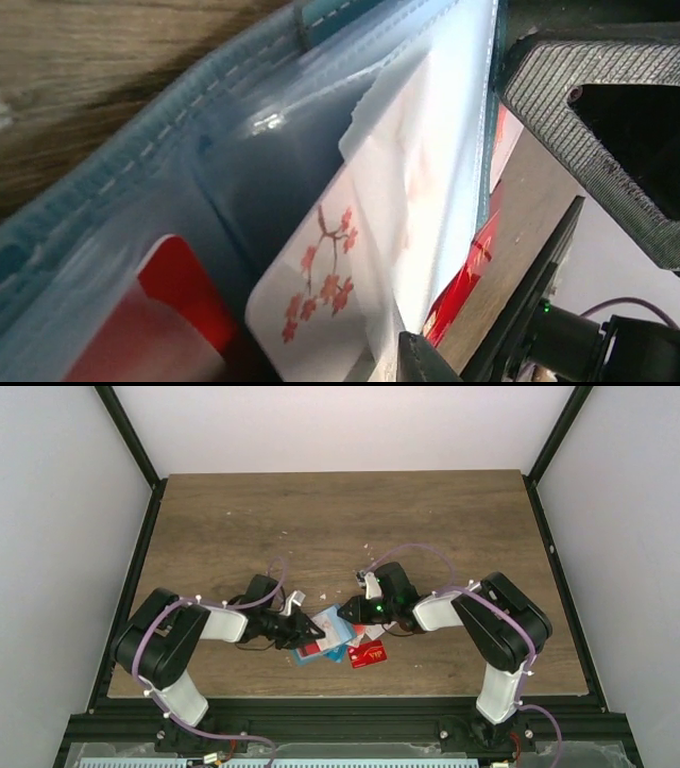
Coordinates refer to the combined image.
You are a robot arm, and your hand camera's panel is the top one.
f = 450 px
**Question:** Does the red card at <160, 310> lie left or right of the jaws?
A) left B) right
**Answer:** A

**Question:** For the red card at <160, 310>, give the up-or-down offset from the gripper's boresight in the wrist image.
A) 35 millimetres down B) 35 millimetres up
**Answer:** B

